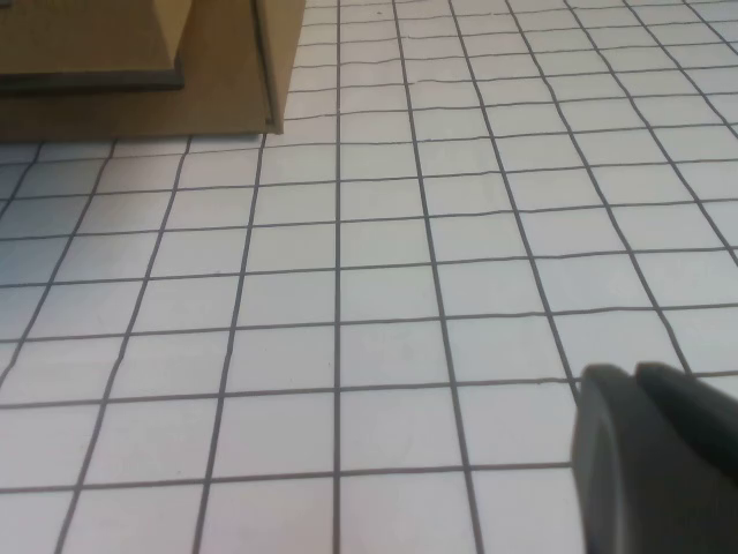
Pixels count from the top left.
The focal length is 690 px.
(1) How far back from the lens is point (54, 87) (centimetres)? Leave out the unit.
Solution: 41.9
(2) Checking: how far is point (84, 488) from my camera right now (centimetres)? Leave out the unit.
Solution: 25.2
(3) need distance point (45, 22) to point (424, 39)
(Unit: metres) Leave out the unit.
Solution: 0.285
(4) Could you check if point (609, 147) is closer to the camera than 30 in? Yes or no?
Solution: yes
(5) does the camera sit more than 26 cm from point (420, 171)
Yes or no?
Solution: yes
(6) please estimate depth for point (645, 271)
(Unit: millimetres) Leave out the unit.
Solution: 329
